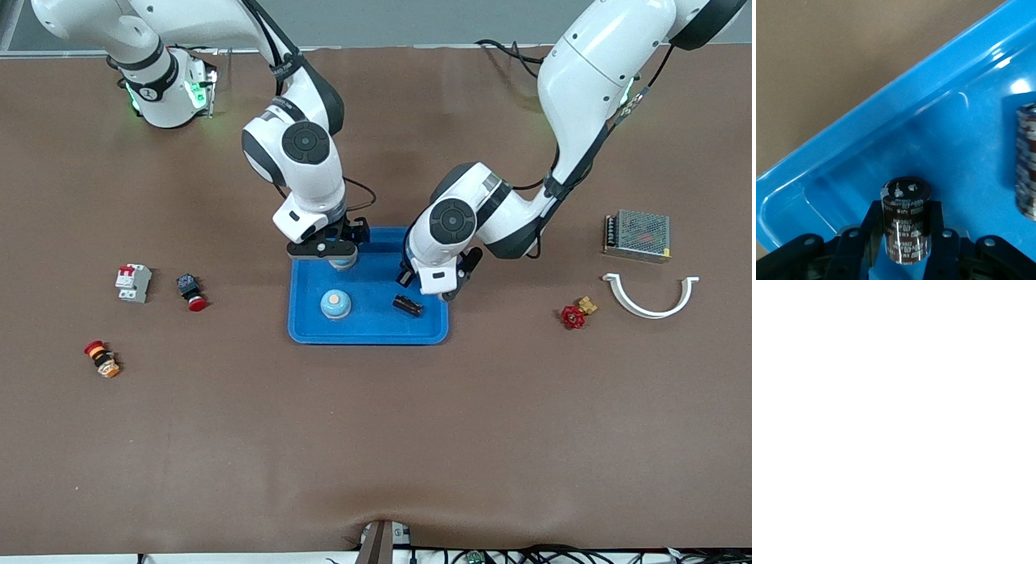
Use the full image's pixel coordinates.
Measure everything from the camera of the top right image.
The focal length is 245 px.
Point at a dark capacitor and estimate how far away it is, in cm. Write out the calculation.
Position in the image: (906, 220)
Edges: (904, 176), (908, 264)
Apparent size = √((908 − 904)² + (264 − 176)²) = 88 px
True size ≈ 5.3 cm
Depth = focal length × true size ÷ apparent size = 245 × 5.3 ÷ 88 = 14.8 cm
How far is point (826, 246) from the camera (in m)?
0.114
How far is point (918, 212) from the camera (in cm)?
13.8
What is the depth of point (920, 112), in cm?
14.5
